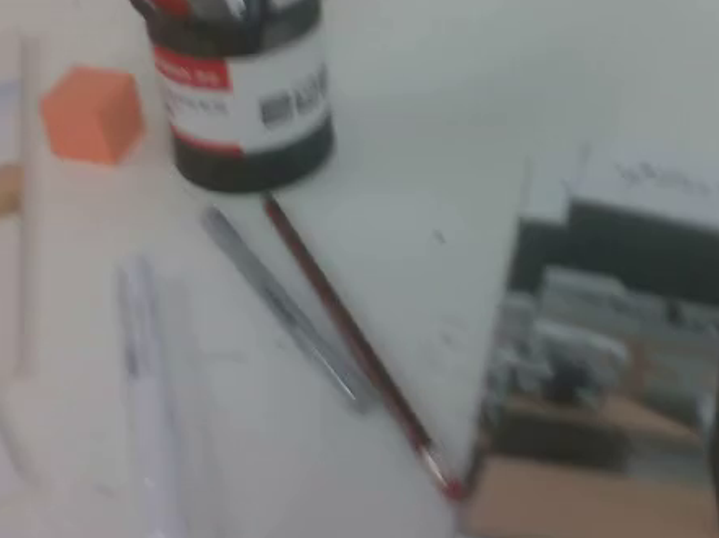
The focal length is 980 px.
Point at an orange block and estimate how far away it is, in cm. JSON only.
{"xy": [92, 113], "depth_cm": 49.2}
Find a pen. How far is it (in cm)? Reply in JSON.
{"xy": [348, 382], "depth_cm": 39.2}
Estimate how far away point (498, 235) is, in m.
0.459
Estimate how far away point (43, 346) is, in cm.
41.7
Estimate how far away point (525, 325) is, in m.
0.412
